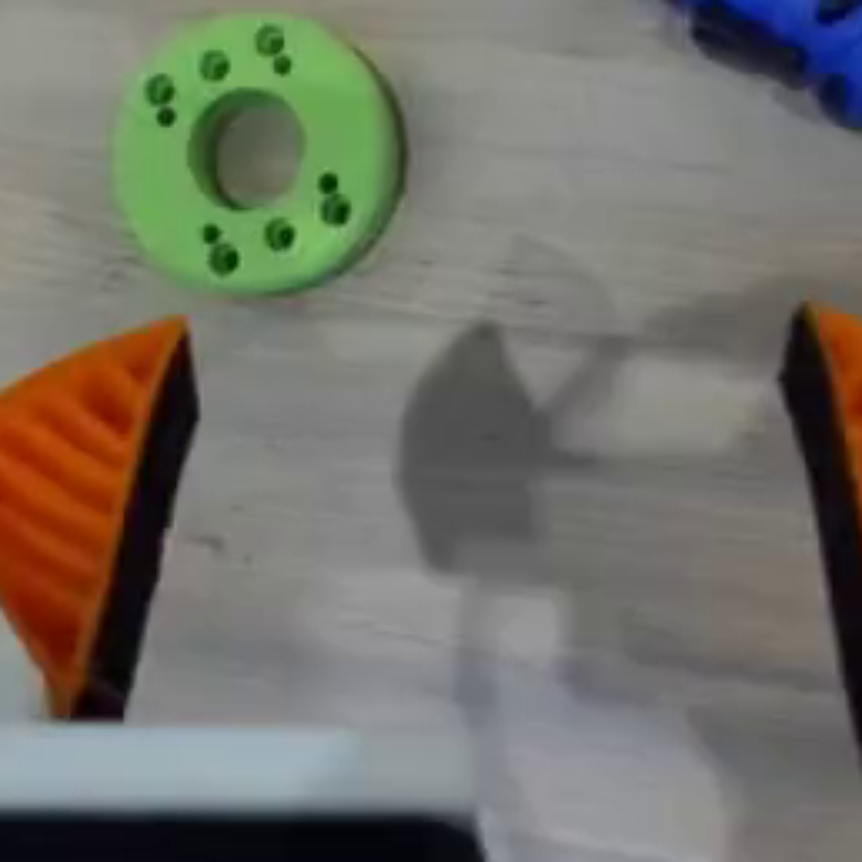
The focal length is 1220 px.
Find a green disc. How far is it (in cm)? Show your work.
Location: (238, 61)
Endpoints: (115, 153), (402, 153)
Span in pixels = 402 − 115 = 287 px
True span ≈ 9.1 cm
Distance = focal length × true span ÷ span in pixels = 1220 × 9.1 ÷ 287 = 38.7 cm
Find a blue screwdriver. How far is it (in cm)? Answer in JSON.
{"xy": [850, 11], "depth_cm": 33.2}
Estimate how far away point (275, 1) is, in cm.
40.0
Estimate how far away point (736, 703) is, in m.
0.361
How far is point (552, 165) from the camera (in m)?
0.382
